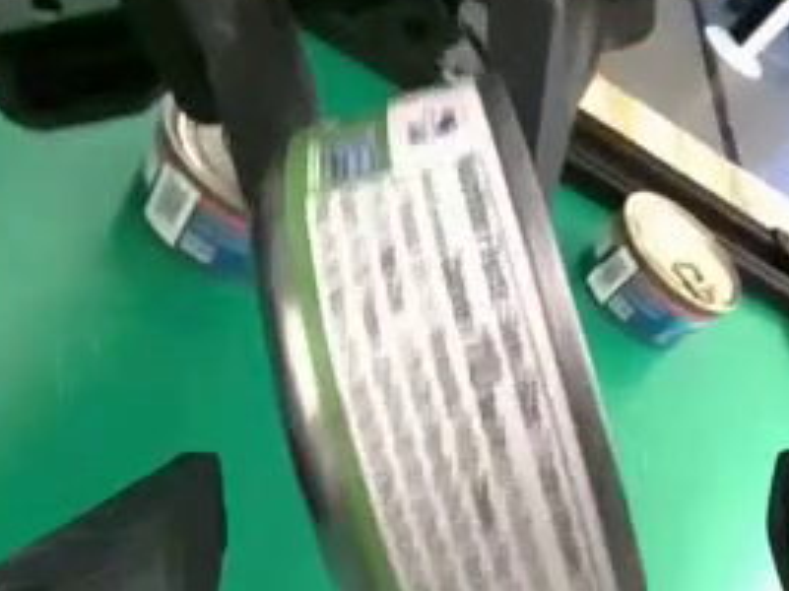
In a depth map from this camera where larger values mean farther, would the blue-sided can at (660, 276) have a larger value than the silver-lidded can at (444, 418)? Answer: yes
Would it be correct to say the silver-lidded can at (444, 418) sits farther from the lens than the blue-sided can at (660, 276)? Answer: no
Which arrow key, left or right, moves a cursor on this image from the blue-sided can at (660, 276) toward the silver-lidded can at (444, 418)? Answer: left
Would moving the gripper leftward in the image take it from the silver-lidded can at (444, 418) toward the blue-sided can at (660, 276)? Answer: no
